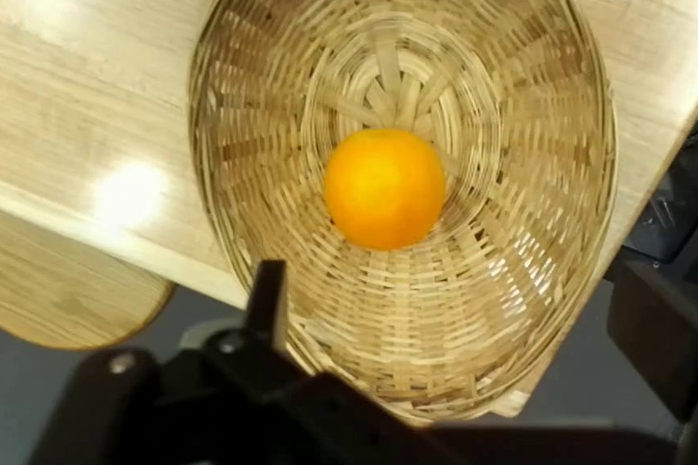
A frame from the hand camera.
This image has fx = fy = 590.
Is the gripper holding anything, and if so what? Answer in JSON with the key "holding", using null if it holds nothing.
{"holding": null}

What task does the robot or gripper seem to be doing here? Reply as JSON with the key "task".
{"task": "picking up a fruit from a basket or placing it there"}

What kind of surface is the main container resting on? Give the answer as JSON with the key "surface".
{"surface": "light wooden tabletop"}

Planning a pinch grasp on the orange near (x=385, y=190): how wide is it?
~55 mm

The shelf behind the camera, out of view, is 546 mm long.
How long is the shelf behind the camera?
546 mm

